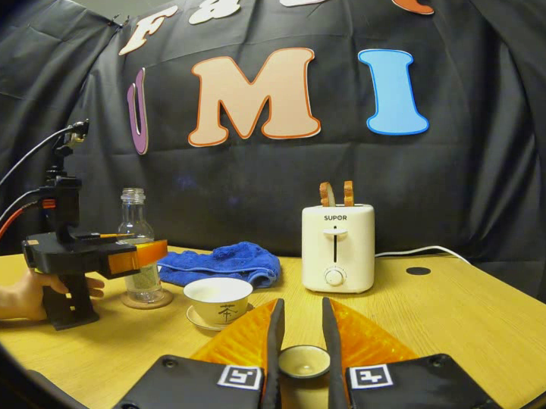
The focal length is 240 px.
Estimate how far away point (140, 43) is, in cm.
68.2
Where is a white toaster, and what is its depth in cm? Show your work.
Location: (337, 226)
Edges: (301, 248), (374, 248)
Apparent size = 374 - 301 = 73 px
Real size ~ 12.6 cm
Depth = focal length * real size / apparent size = 240 * 12.6 / 73 = 41.4 cm
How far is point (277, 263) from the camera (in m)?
0.500
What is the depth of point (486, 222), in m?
0.528
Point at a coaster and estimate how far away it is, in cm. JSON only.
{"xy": [128, 301], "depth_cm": 28.4}
